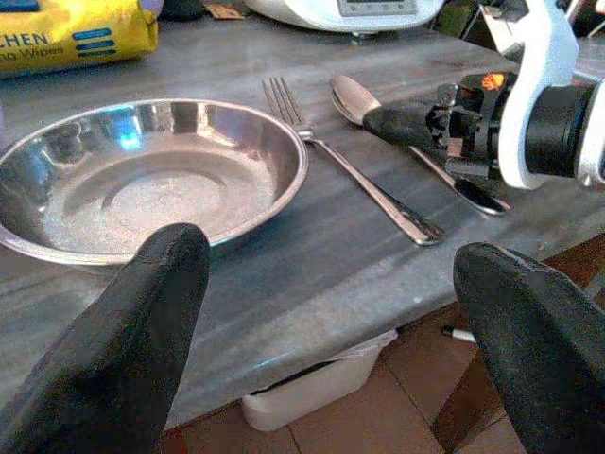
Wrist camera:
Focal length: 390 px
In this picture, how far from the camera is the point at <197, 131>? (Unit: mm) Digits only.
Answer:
250
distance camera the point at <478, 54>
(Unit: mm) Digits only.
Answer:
498
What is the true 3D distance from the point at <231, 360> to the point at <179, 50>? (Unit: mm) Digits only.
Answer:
408
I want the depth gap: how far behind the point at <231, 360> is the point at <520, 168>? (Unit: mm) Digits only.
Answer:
44
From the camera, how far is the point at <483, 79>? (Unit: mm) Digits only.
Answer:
203
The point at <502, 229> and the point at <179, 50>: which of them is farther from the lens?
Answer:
point at <179, 50>
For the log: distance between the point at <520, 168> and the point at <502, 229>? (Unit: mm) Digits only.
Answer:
38
